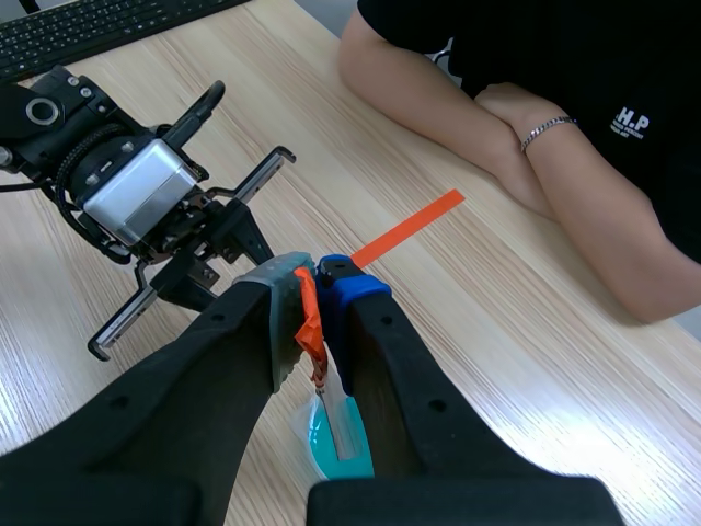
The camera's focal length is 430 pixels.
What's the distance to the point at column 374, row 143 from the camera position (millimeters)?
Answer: ~558 millimeters.
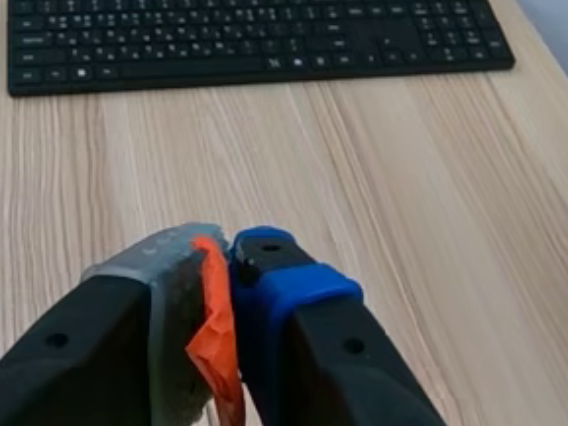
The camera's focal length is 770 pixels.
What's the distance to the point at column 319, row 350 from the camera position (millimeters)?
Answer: ~89 millimeters.
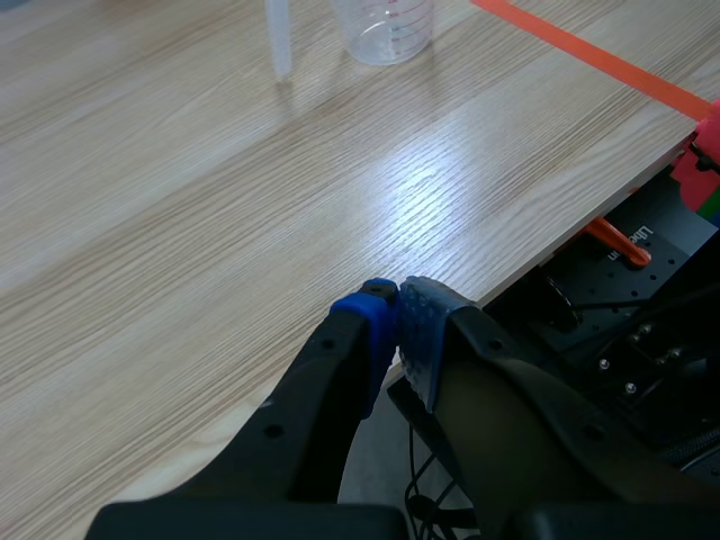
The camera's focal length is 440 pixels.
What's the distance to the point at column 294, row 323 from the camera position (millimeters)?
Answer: ~257 millimeters.
